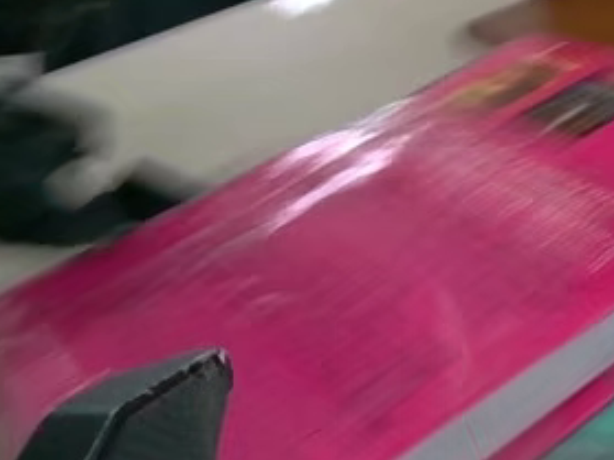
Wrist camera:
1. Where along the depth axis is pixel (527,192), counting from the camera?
Estimated at 0.253 meters.
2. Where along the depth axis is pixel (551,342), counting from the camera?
Estimated at 0.197 meters.
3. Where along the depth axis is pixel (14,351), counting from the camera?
Estimated at 0.264 meters.
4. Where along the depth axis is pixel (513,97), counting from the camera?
Estimated at 0.306 meters.
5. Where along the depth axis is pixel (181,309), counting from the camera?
Estimated at 0.256 meters.
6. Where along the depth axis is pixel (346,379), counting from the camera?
Estimated at 0.208 meters.
